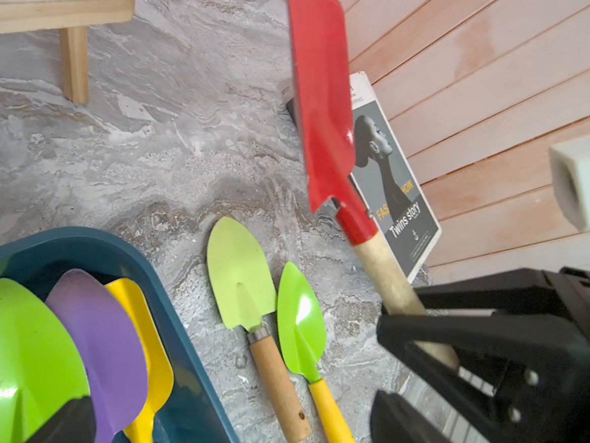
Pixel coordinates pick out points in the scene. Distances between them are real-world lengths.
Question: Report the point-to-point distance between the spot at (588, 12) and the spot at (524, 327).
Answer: 49.4 cm

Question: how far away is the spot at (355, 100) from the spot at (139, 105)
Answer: 32.5 cm

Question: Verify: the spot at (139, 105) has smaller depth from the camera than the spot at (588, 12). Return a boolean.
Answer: true

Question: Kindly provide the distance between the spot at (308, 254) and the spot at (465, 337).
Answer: 23.9 cm

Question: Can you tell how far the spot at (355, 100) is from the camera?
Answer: 51.3 cm

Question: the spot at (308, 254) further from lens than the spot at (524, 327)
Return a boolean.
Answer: true

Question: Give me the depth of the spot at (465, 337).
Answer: 18.0 cm

